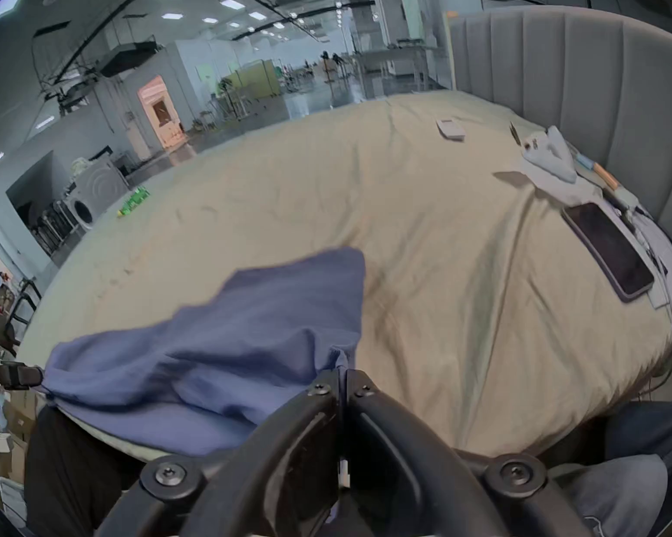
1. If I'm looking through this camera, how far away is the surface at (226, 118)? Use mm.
5061 millimetres
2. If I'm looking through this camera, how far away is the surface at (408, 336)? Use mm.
200 millimetres
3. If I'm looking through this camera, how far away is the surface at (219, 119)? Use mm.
5082 millimetres
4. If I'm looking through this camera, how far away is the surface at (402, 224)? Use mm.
300 millimetres
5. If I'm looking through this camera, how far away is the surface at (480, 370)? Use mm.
158 millimetres
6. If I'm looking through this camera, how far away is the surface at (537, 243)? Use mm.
225 millimetres
